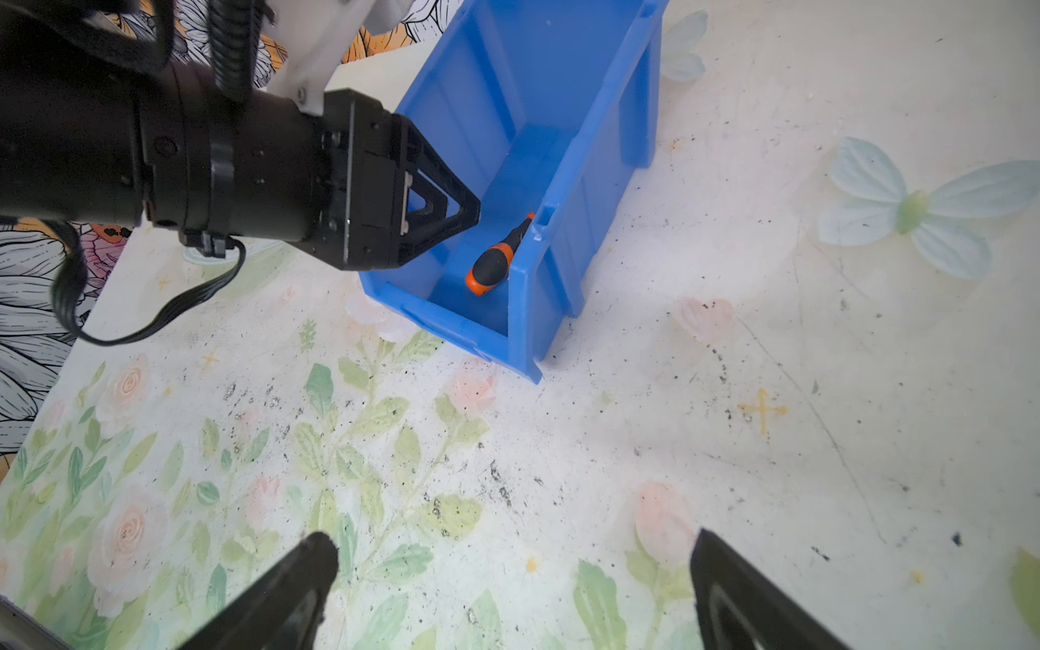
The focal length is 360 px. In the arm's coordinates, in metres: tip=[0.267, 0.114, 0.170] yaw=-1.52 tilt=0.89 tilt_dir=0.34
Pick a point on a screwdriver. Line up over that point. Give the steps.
Screwdriver: pixel (489, 272)
Spot straight below the gripper: (591, 511)
Error right in the picture ≈ -0.065 m
Error up in the picture ≈ 0.170 m
Picture right, in the arm's axes = (cos(yaw), sin(yaw)) = (cos(-1.52), sin(-1.52)) = (0.051, -0.999)
Picture up, in the arm's axes = (-sin(yaw), cos(yaw)) = (0.999, 0.051)
Move = error right × picture right + error up × picture up = -0.065 × (0.051, -0.999) + 0.170 × (0.999, 0.051) = (0.167, 0.074) m
Target = tip + move = (0.267, 0.114) + (0.167, 0.074) = (0.434, 0.188) m
Distance to move = √(0.167² + 0.074²) = 0.183 m
Lined up before moving (within 0.02 m)? 0.183 ≥ 0.02, so no
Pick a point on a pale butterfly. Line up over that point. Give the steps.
Pale butterfly: pixel (861, 228)
Spot straight below the gripper: (591, 511)
Error right in the picture ≈ 0.187 m
Error up in the picture ≈ 0.159 m
Picture right, in the arm's axes = (cos(yaw), sin(yaw)) = (cos(-1.52), sin(-1.52)) = (0.051, -0.999)
Picture up, in the arm's axes = (-sin(yaw), cos(yaw)) = (0.999, 0.051)
Move = error right × picture right + error up × picture up = 0.187 × (0.051, -0.999) + 0.159 × (0.999, 0.051) = (0.168, -0.179) m
Target = tip + move = (0.267, 0.114) + (0.168, -0.179) = (0.435, -0.065) m
Distance to move = √(0.168² + (-0.179)²) = 0.245 m
Lined up before moving (within 0.02 m)? 0.245 ≥ 0.02, so no
